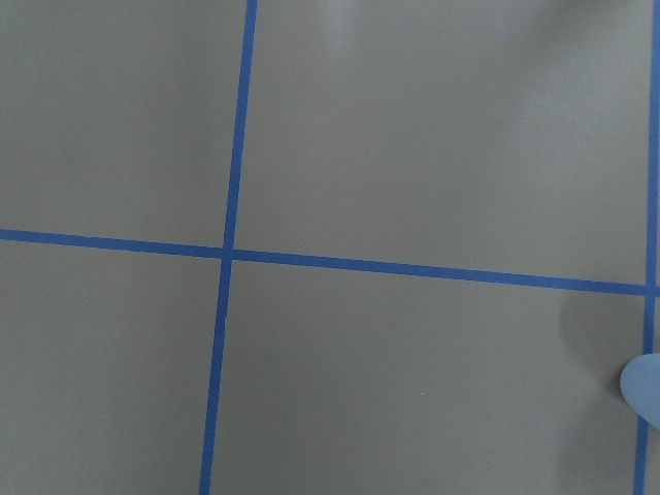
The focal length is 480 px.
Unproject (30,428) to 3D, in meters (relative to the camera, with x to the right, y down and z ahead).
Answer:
(-0.279, 0.166, 0.443)

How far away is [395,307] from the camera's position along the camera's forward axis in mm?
449

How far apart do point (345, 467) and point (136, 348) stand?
0.733ft

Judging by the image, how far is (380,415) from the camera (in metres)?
0.444

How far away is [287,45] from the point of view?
1.513 ft

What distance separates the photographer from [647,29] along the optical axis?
463mm

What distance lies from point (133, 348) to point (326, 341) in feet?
0.590

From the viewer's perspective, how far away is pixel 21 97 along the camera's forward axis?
0.458m

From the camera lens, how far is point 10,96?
1.504 feet

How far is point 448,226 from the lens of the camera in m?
0.453

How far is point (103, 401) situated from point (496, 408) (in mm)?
364

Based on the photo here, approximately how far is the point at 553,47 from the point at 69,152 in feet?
1.556

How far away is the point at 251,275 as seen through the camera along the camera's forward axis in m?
0.451

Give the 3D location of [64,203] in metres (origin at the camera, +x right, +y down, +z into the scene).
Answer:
(-0.252, -0.044, 0.454)

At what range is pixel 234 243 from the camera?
17.80 inches

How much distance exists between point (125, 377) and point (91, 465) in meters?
0.086

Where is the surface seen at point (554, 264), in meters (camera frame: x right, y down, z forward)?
(0.211, 0.013, 0.451)

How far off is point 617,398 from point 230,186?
1.354ft
